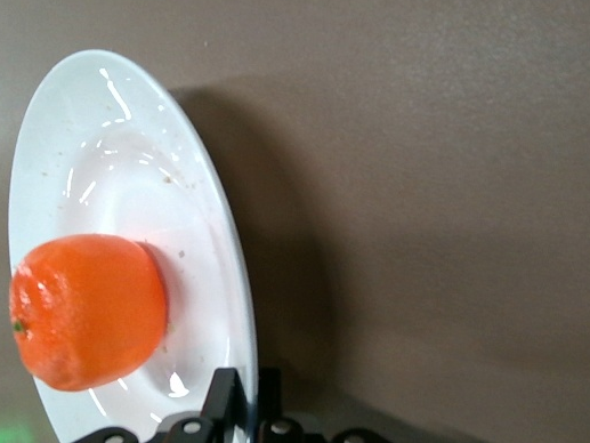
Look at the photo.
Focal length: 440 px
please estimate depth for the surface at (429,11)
0.129 m from the camera.
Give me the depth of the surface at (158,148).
It's about 0.202 m away.
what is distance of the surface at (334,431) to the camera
Roughly 0.159 m from the viewpoint.
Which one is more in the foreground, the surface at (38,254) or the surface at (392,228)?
Pretty sure it's the surface at (392,228).
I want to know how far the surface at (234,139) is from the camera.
0.185 m from the camera.
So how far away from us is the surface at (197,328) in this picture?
That's 0.195 m.
